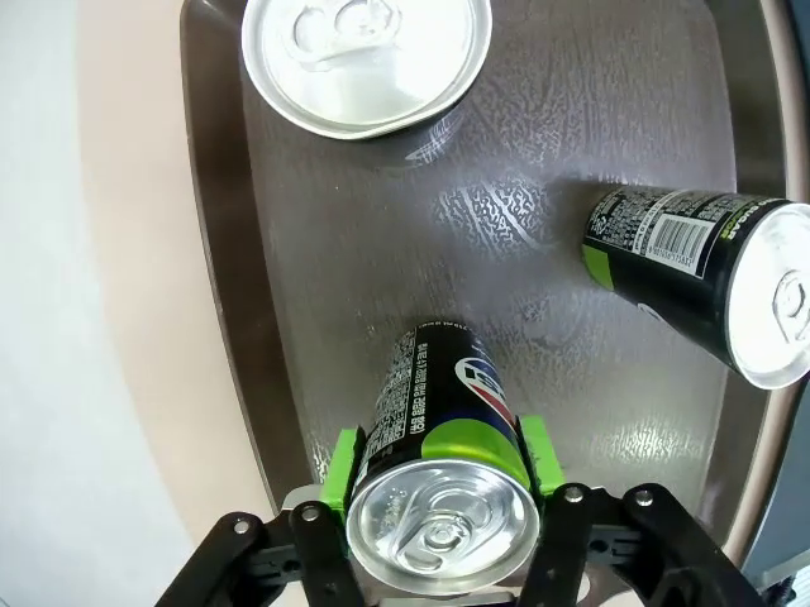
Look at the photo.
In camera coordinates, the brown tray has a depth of 213 mm.
